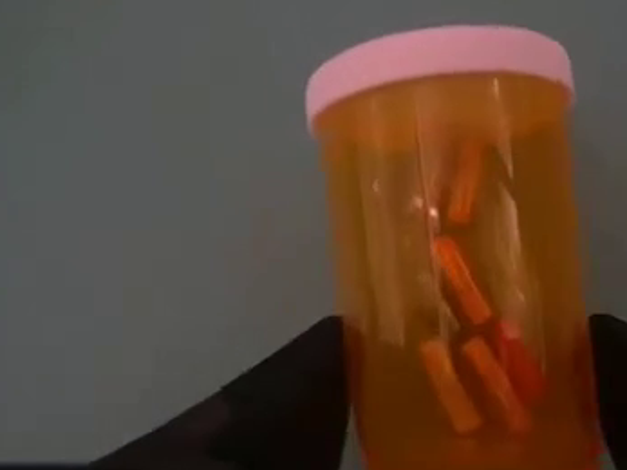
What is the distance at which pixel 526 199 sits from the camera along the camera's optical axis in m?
0.082

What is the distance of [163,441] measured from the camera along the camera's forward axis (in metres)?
0.066

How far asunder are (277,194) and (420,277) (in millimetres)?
54

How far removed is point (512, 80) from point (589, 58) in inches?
1.92

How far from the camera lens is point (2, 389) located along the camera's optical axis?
0.450ft

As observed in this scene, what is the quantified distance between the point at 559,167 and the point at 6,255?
121 millimetres

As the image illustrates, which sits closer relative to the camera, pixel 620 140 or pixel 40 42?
pixel 620 140

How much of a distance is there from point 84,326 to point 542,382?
98 mm

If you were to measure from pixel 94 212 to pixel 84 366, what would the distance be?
33mm

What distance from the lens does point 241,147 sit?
134 mm

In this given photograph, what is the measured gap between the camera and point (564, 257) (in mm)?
85

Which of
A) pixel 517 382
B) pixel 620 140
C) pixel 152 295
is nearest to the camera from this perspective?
pixel 517 382

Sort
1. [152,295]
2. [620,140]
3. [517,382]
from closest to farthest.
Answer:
[517,382], [620,140], [152,295]

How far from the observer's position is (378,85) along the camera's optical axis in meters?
0.086

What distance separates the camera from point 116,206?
0.139 meters

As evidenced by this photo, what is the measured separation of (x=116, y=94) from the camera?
0.144 metres

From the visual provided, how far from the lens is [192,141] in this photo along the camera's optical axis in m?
0.137

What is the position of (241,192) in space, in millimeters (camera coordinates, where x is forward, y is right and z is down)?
(132, -15, -9)

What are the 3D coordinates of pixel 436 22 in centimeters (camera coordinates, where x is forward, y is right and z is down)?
(12.7, 2.7, -4.7)

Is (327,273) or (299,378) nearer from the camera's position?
(299,378)

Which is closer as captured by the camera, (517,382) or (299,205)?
(517,382)

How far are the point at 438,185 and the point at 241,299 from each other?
0.194ft

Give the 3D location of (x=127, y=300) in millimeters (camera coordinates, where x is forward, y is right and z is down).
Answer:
(134, -39, 14)
